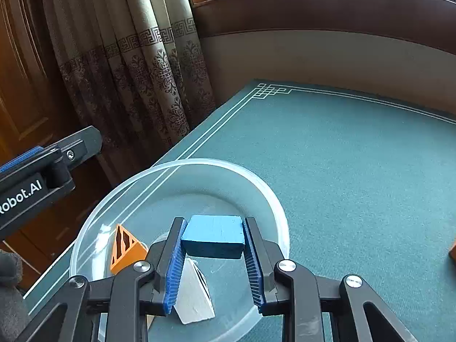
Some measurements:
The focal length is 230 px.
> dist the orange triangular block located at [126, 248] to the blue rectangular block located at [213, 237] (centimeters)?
approximately 13.3 cm
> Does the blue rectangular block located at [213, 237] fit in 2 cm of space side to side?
no
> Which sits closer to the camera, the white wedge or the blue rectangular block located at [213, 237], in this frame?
the blue rectangular block
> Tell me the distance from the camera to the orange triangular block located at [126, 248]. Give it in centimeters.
approximately 19.4 cm
